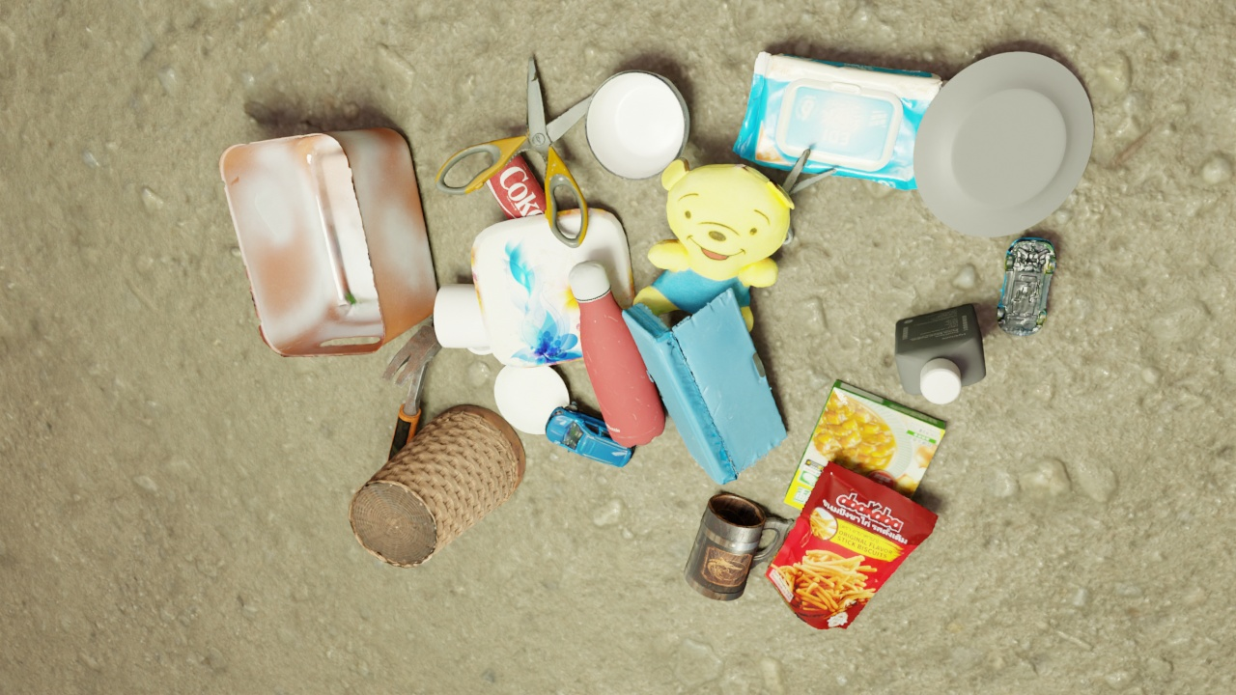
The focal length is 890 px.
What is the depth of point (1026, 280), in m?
0.903
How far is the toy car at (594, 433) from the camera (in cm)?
112.3
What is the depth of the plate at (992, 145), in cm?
86.2
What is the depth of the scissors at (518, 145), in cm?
101.0
